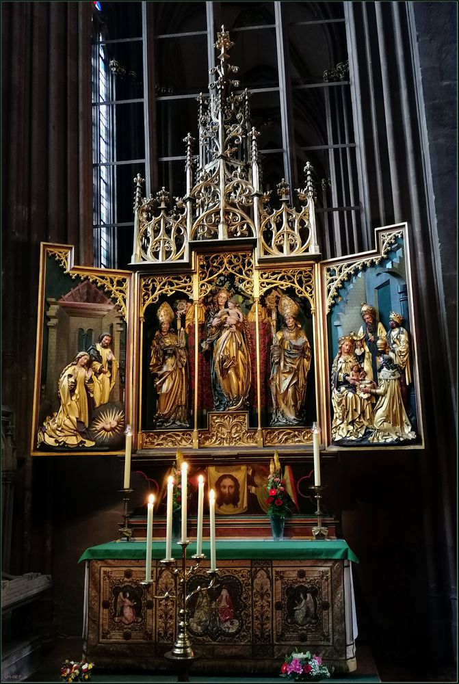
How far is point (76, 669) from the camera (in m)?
5.305
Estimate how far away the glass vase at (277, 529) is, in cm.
629.3
